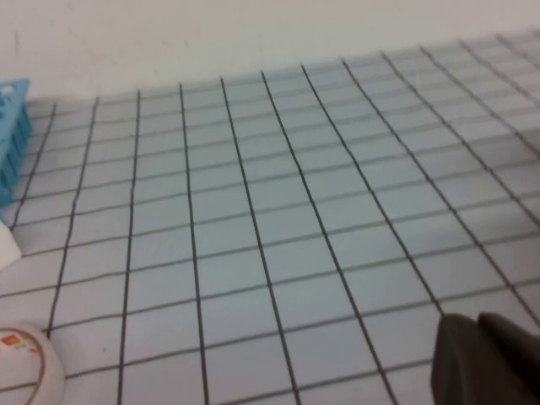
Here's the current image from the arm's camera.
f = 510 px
**Question:** Checking: how far is the surface at (439, 157) from my camera right now?
(a) 0.857 meters (b) 0.422 meters
**Answer:** b

**Question:** is the surface at (18, 225) more distant from the lens than the surface at (186, 383)
(a) Yes (b) No
**Answer:** a

**Question:** How much distance separates the camera from the surface at (378, 336)?
(a) 0.198 meters (b) 0.291 meters
**Answer:** b

**Question:** Is the surface at (192, 251) more in the foreground than the surface at (289, 136)?
(a) No (b) Yes
**Answer:** b

**Question:** does the camera sit more than 0.1 meters from the surface at (301, 328)
(a) No (b) Yes
**Answer:** b

**Question:** How far apart are the surface at (301, 328) and the surface at (186, 383) in real space, point to point?
(a) 0.105 meters (b) 0.072 meters
**Answer:** b

**Question:** I need the actual distance from the surface at (18, 225) to the surface at (192, 251), not the on-screen one.
(a) 0.289 meters (b) 0.144 meters (c) 0.580 meters (d) 0.072 meters
**Answer:** b

